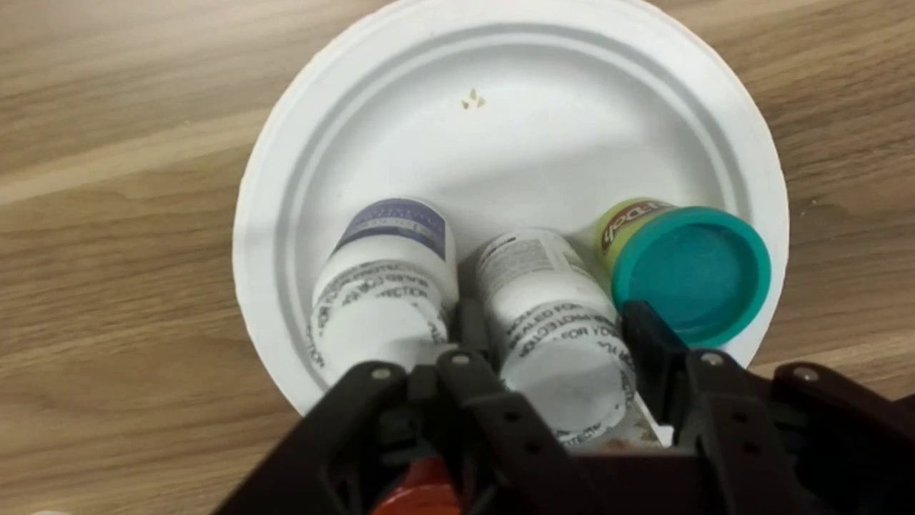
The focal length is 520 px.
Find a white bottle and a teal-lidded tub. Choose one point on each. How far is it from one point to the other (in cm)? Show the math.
White bottle: pixel (561, 357), depth ≈ 14.2 cm
Teal-lidded tub: pixel (690, 275), depth ≈ 17.8 cm
Difference across the image ≈ 5.5 cm
Depth difference = 17.8 - 14.2 = 3.6 cm
Straight-line distance = √(difference across the image² + depth difference²) = √(5.5² + 3.6²) = 6.6 cm
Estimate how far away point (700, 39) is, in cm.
18.3
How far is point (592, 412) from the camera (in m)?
0.147
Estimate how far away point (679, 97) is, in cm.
19.3
